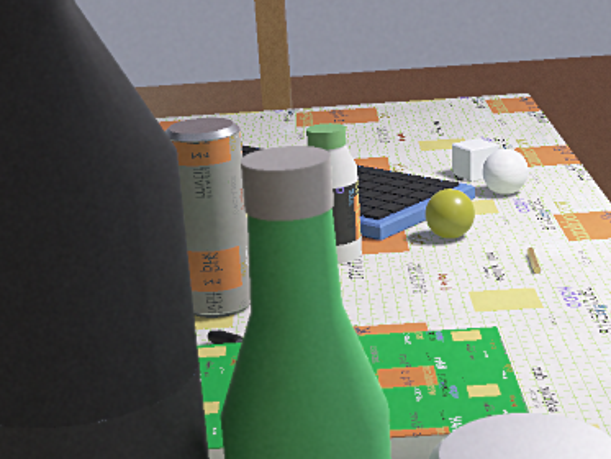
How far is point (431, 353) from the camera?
2.595 feet

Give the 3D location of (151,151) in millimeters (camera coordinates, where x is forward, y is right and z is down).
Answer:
(425, -50, -25)

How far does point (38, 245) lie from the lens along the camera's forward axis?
1.332ft

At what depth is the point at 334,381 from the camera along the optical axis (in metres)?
0.438

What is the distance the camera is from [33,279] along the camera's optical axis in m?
0.409

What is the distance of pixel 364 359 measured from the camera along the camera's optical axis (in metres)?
0.452

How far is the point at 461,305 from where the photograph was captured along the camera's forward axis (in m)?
0.914

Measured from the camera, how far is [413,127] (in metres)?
1.404

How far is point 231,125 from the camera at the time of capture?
89.6 centimetres
